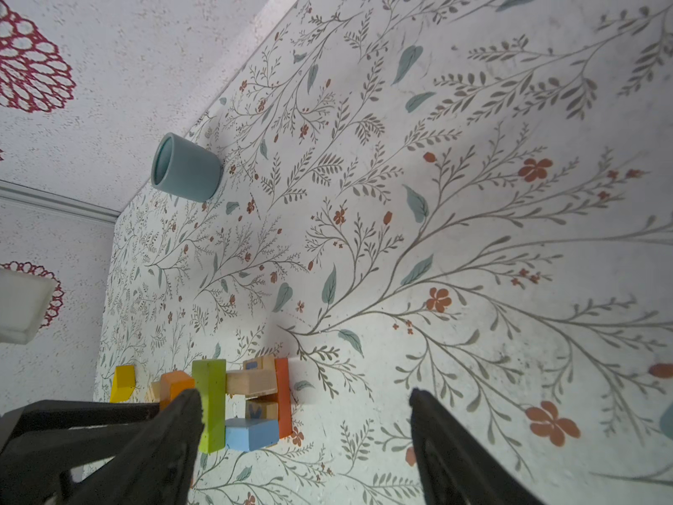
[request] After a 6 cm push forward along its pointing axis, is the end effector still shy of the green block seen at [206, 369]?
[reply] yes
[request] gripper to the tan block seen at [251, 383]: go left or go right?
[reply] left
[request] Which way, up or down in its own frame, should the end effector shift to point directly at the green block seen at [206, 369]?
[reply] down
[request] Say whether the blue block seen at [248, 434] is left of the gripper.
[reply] yes
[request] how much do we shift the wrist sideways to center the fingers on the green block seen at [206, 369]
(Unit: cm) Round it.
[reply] 8 cm to the left
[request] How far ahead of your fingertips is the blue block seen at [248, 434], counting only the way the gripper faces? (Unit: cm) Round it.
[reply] 6 cm
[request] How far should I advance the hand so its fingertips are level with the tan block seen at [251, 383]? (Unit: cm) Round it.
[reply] 9 cm
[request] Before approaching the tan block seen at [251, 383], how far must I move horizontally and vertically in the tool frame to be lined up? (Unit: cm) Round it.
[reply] 4 cm to the left / 9 cm down
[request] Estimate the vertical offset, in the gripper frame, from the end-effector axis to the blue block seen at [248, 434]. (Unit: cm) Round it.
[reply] 12 cm down
